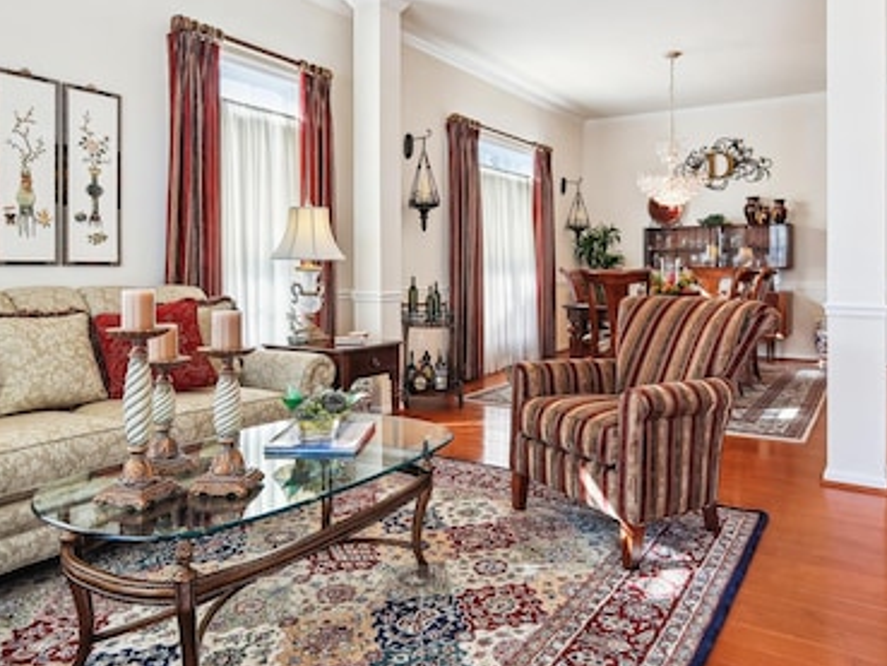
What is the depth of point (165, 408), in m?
1.99
